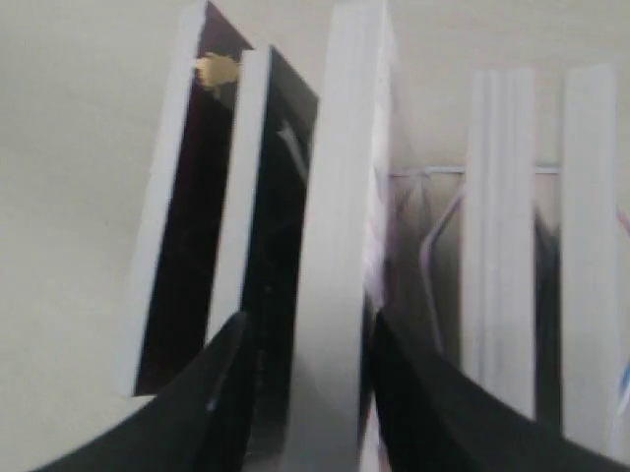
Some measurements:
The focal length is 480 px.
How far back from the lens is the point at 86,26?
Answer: The depth is 52.7 centimeters.
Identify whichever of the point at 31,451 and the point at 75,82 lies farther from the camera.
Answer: The point at 75,82, by depth.
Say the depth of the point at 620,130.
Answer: Estimated at 31.9 centimeters.
